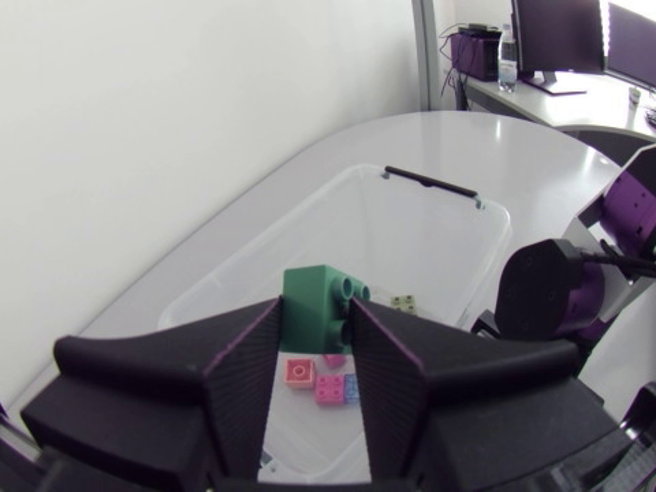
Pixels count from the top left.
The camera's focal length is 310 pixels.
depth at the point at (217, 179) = 62.6 cm
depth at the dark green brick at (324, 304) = 10.1 cm
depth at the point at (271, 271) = 29.7 cm
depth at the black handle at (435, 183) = 29.1 cm
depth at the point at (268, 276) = 29.5 cm
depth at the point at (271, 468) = 27.2 cm
